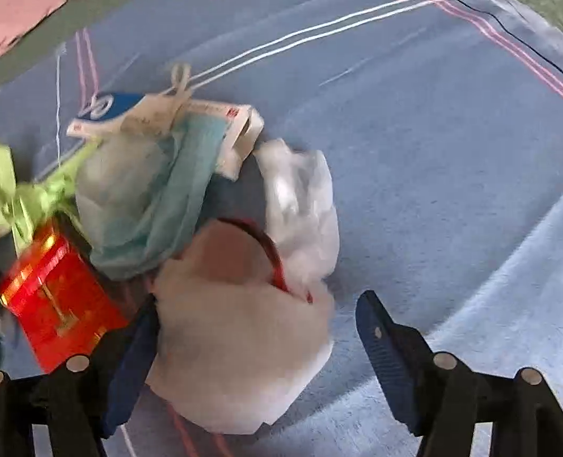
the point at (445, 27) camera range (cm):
21.0
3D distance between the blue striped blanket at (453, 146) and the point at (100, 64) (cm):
31.5
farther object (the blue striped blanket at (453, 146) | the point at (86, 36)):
point at (86, 36)
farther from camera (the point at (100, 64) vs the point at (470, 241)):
point at (100, 64)
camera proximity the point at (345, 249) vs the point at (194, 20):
point at (345, 249)
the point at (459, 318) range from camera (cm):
12.4
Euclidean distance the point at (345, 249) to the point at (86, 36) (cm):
40.6
